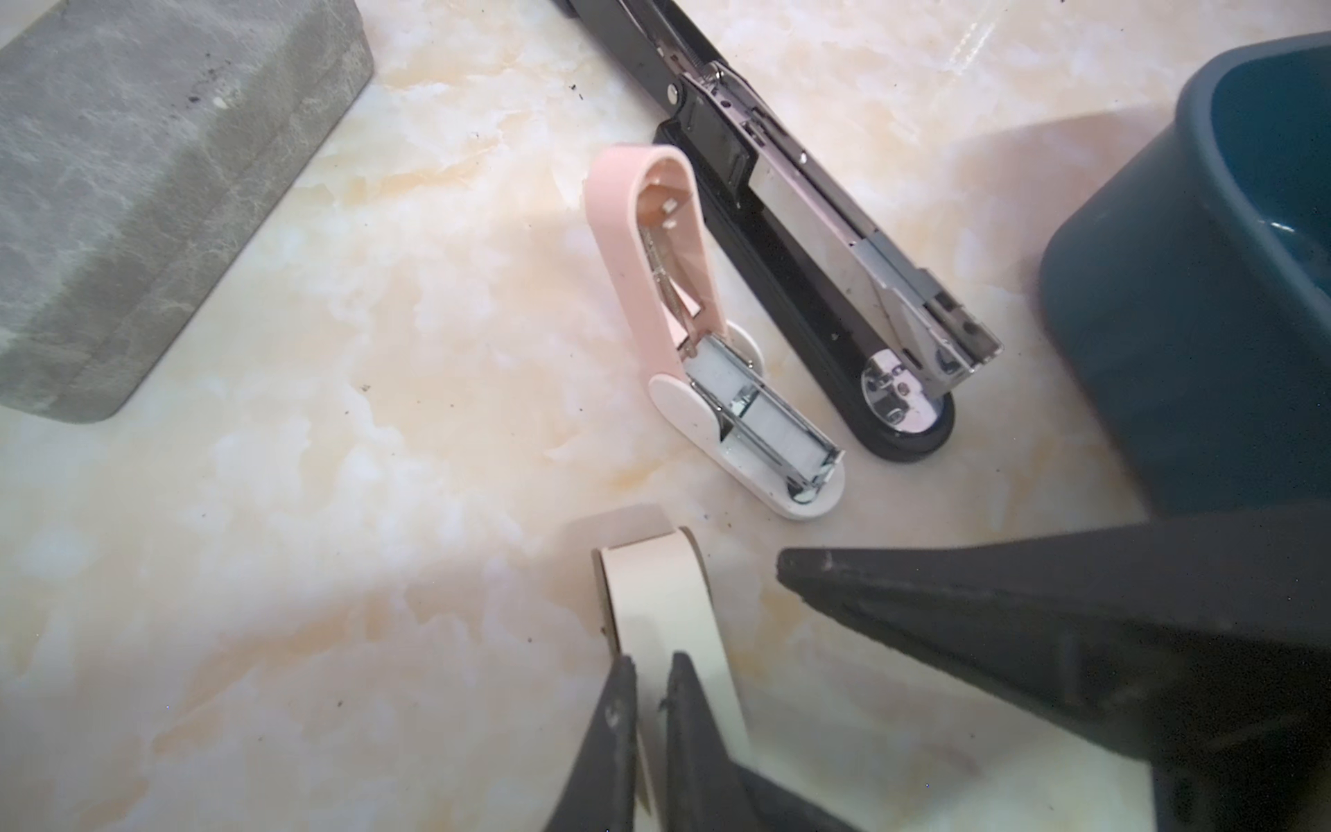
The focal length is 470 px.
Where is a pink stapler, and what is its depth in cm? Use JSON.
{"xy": [699, 356], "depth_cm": 13.9}
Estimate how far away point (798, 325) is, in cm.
16.4
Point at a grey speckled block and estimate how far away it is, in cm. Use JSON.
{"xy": [173, 105], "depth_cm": 13.5}
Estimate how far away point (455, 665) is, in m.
0.127
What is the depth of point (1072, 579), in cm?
7.1
